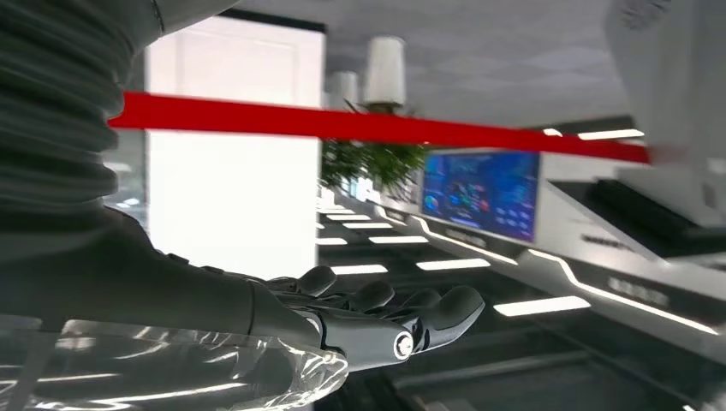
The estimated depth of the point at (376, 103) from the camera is two hundred sixty-five centimetres.
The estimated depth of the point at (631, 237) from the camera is seventy-one centimetres.
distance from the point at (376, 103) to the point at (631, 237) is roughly two hundred fifteen centimetres
